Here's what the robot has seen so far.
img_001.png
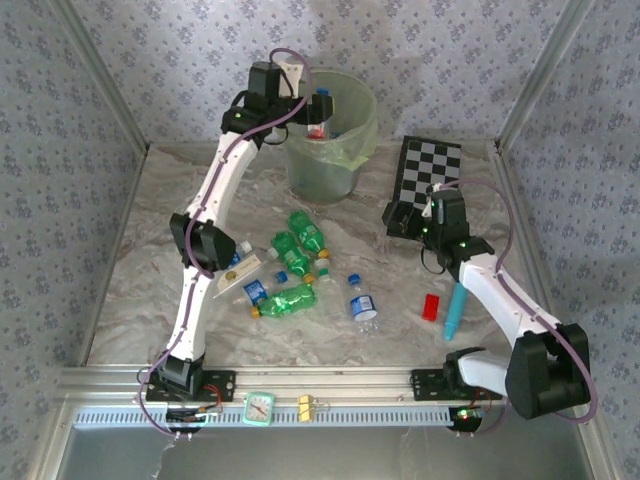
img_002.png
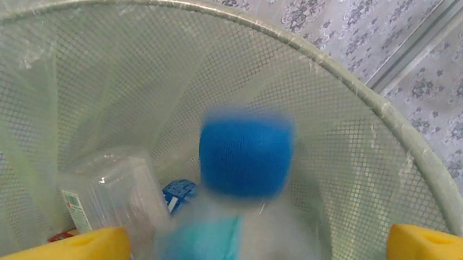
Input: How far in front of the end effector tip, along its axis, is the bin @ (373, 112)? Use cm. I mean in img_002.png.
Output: approx. 12.2 cm
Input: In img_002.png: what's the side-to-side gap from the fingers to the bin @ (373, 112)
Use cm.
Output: right by 7.9 cm
